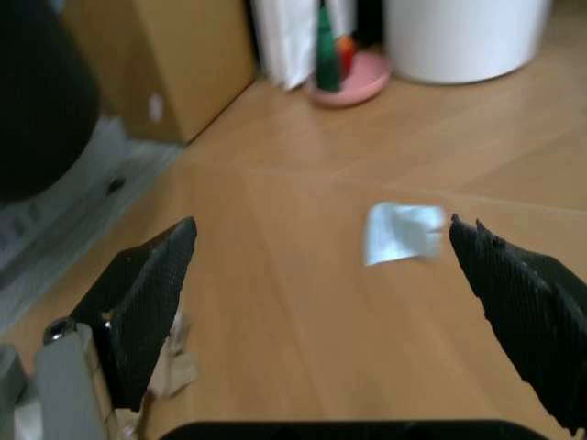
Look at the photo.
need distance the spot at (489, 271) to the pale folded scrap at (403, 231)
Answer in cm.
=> About 32.4 cm.
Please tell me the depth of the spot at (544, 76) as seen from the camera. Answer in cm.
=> Somewhere near 59.4 cm.
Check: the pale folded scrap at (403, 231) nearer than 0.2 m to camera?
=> no
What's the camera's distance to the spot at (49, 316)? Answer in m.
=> About 0.467 m from the camera.
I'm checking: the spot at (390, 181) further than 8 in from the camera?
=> yes
